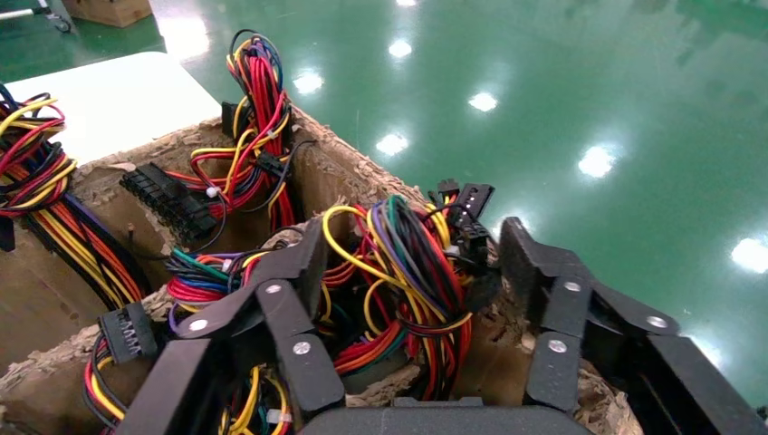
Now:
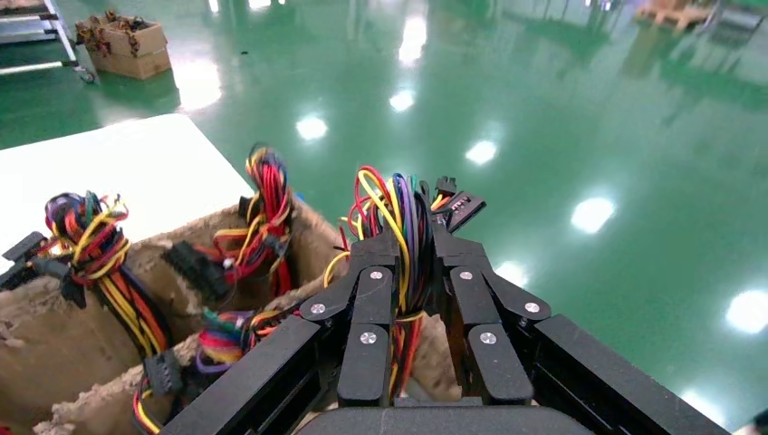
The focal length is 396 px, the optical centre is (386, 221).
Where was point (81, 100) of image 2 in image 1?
[58, 51]
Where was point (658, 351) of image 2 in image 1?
[672, 294]
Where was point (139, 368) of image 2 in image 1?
[95, 328]
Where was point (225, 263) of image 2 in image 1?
[209, 192]
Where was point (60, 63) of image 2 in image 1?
[30, 11]
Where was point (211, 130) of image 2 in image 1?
[203, 79]
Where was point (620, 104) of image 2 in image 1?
[633, 40]
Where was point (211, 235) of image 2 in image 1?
[188, 156]
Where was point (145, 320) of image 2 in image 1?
[109, 266]
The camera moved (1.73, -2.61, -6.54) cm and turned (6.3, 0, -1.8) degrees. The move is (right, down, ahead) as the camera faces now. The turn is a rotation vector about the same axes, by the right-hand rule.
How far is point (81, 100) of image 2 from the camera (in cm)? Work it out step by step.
Match in image 1: (58, 51)
Lens distortion: small
Without the rotation = (58, 51) rotated by (-6.3, 0, 1.8) degrees = (76, 91)
Shift in y = 91 - 100 = -9 px, too small to triangulate
Depth by eye ≈ 207.6 cm
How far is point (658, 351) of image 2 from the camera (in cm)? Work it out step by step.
Match in image 1: (672, 294)
Lens distortion: small
Without the rotation = (672, 294) rotated by (-6.3, 0, 1.8) degrees = (677, 349)
Shift in x = 677 - 658 = 19 px
Pixels from centre = 677 - 386 = 291 px
Depth = (focal length × move right - pixels from centre × move ahead) / shift = (396 × 1.73 - 291 × (-6.54)) / 19 = (685.08 - (-1903.14)) / 19 = 2588.22 / 19 = 136.2 cm
